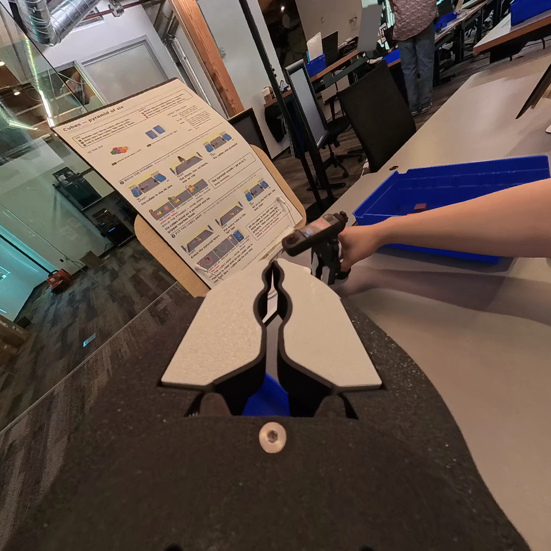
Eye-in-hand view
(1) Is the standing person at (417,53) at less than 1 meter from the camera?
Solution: No.
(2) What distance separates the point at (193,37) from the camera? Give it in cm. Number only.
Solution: 235.3
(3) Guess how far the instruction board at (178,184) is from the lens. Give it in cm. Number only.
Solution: 45.4
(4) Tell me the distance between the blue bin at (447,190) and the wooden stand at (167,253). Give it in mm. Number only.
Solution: 665
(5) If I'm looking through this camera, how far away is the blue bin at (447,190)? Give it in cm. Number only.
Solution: 57.2
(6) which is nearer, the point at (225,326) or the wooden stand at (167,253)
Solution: point at (225,326)
